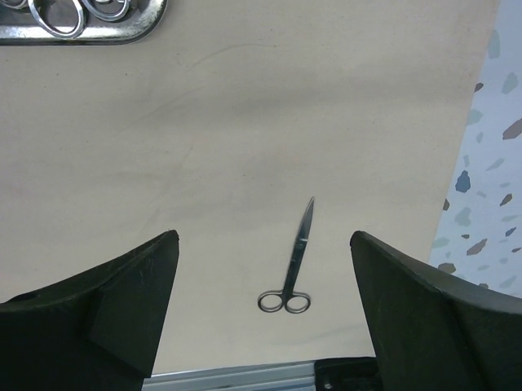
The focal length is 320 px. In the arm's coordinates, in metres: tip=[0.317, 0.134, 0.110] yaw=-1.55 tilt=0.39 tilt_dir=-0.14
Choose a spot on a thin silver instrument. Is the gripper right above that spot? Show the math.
Thin silver instrument: pixel (285, 295)
Going straight down, the gripper lands at: (257, 162)
Gap right in the image ~ 0.026 m
Gap up in the image ~ -0.143 m
Image right, in the arm's axes = (cos(yaw), sin(yaw)) = (cos(-1.55), sin(-1.55)) = (0.021, -1.000)
Image up, in the arm's axes = (-sin(yaw), cos(yaw)) = (1.000, 0.021)
Move = gap right * image right + gap up * image up = 0.026 * (0.021, -1.000) + (-0.143) * (1.000, 0.021) = (-0.142, -0.029) m
Goal = tip + move = (0.317, 0.134) + (-0.142, -0.029) = (0.175, 0.105) m
Distance to move = sqrt((-0.142)**2 + (-0.029)**2) = 0.145 m
Lined up (within 0.02 m)? 0.145 >= 0.02, so no
